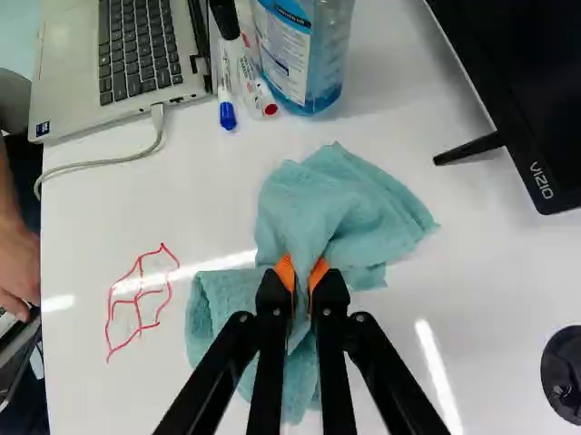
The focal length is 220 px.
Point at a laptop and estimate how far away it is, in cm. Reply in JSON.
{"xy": [113, 58], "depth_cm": 26.5}
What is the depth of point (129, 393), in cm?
19.6
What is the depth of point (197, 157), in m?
0.248
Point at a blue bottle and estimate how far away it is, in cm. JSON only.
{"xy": [301, 33], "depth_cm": 16.6}
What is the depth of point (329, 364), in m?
0.099
